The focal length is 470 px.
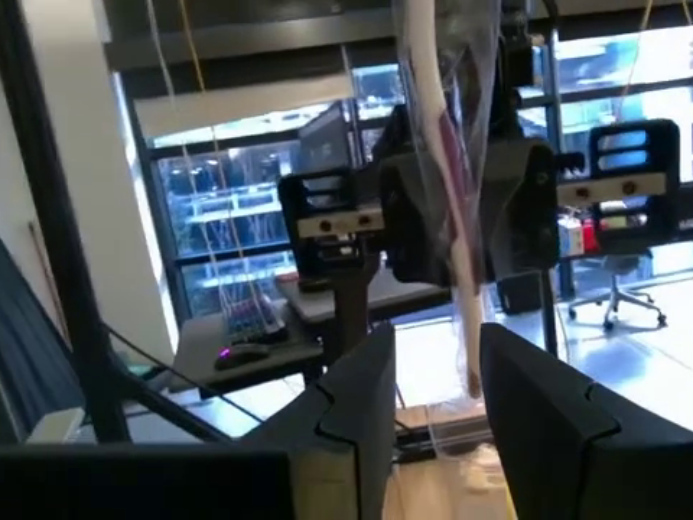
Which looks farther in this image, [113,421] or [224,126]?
[224,126]

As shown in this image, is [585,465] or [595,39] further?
[595,39]

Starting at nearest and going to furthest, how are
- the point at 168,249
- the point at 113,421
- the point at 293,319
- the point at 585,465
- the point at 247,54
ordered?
the point at 585,465, the point at 113,421, the point at 293,319, the point at 247,54, the point at 168,249

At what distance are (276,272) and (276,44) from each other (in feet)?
5.588

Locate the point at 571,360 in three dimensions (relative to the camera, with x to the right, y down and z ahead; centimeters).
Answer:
(147.0, 65.8, 290.7)

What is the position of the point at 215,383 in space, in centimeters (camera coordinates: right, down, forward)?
(-28.9, 27.7, 108.7)

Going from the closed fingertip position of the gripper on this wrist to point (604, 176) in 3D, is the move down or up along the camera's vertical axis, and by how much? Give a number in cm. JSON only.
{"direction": "up", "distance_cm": 5.7}

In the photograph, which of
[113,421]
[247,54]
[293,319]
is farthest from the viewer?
[247,54]

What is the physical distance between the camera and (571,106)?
12.252 feet

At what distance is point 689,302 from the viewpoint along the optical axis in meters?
3.418

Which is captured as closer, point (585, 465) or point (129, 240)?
point (585, 465)

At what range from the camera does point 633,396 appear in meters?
2.345

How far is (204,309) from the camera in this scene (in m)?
3.853

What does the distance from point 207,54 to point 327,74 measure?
0.862 m

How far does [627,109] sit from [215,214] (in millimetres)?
3526

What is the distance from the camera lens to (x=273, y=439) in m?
0.059

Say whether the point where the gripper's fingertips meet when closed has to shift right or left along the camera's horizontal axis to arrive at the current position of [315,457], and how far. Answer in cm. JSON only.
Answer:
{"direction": "left", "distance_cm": 2.6}

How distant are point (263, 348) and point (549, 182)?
3.483ft

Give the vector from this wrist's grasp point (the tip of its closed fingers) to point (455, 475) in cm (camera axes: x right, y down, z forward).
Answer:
(14.2, 30.7, 58.0)

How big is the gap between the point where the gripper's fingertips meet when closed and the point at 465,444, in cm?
71.9

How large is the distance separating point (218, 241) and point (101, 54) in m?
1.497

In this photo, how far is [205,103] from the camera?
3611mm

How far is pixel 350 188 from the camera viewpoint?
236 millimetres

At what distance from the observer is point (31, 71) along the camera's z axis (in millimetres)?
670

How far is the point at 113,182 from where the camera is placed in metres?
3.522

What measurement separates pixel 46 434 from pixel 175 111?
113.57 inches

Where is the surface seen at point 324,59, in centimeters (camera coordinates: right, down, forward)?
(-15.9, -150.4, 354.9)
